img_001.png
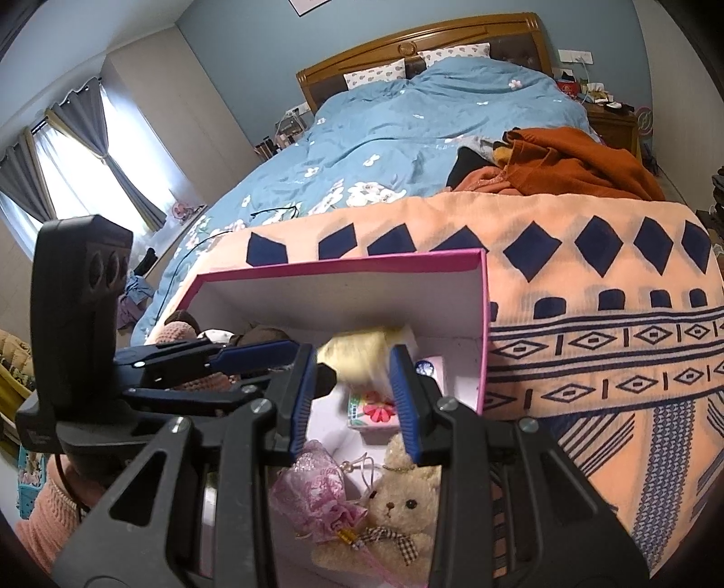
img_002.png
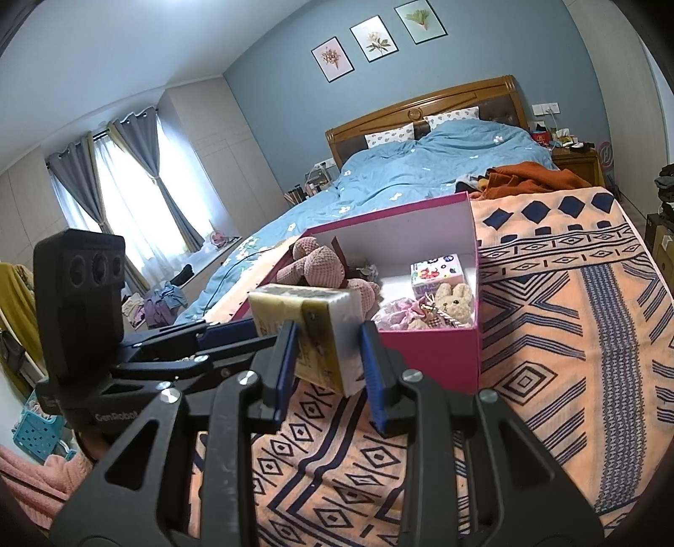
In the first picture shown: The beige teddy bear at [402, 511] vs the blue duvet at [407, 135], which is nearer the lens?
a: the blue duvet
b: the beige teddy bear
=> b
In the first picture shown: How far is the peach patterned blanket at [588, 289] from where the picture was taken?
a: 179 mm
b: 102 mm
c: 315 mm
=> a
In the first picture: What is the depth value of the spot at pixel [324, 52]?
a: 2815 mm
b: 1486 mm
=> b
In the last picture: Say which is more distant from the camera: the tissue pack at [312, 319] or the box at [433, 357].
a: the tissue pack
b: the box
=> b
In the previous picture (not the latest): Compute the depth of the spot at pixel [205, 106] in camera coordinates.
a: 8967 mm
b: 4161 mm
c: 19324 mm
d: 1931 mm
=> d
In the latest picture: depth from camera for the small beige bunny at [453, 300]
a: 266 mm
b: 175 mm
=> a
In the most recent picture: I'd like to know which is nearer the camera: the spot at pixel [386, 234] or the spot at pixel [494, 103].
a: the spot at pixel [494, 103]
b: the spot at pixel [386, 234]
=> b
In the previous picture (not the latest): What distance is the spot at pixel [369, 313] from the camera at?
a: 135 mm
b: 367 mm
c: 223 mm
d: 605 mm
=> c
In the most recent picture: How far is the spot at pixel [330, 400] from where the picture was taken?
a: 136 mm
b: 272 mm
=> b
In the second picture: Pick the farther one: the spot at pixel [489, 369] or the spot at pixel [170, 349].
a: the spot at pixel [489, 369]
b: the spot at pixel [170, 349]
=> a
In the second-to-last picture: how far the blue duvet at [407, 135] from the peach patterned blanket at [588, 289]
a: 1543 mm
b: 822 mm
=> b
